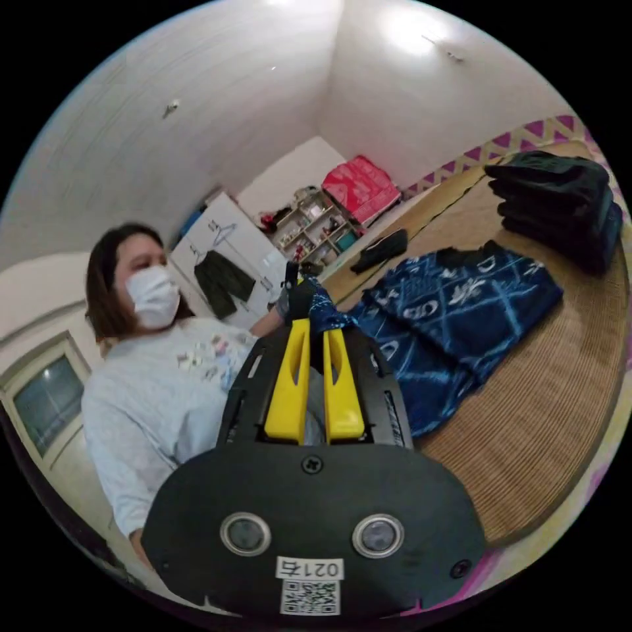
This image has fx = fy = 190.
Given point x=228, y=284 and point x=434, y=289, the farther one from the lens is point x=228, y=284.
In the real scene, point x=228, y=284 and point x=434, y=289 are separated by 270.9 centimetres, point to point.
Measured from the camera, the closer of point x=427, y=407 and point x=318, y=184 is point x=427, y=407.
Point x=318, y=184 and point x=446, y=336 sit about 354.7 centimetres from each other.
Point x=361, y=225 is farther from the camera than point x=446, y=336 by 233.1 centimetres.
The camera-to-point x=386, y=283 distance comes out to 56.6 centimetres.
